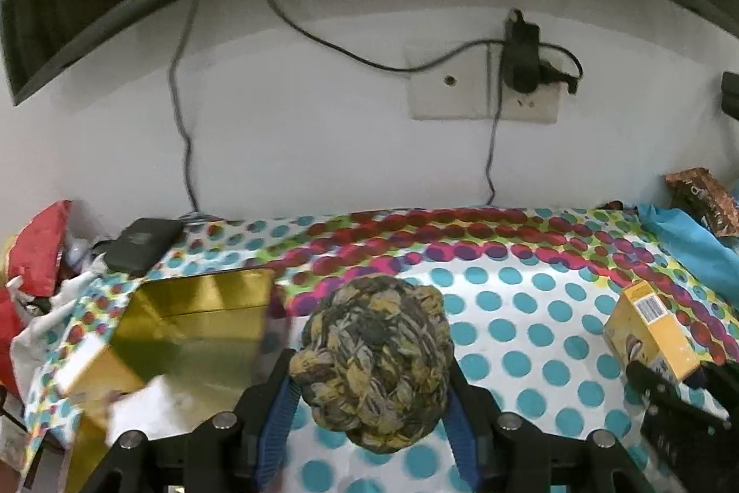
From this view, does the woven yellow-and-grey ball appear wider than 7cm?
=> no
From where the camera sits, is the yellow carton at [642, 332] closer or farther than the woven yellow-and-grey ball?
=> farther
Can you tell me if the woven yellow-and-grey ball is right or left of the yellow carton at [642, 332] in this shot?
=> left
